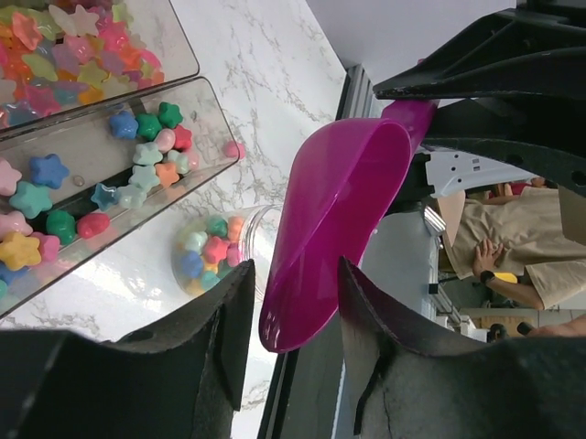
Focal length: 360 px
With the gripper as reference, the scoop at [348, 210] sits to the right.
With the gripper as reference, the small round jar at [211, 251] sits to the left.
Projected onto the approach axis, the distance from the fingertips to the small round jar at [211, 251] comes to 4.2 in.
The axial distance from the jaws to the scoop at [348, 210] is 1.4 in.
